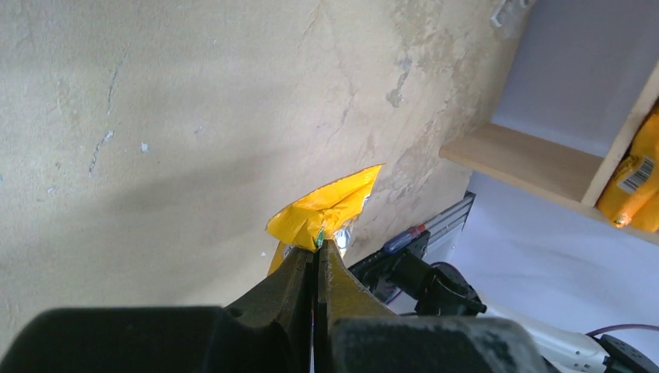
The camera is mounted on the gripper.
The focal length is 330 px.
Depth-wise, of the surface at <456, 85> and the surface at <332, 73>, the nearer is the surface at <332, 73>.
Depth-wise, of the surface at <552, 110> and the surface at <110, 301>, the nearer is the surface at <110, 301>.
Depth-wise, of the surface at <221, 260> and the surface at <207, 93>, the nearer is the surface at <207, 93>.
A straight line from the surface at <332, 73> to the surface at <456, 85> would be 25.9 cm long.
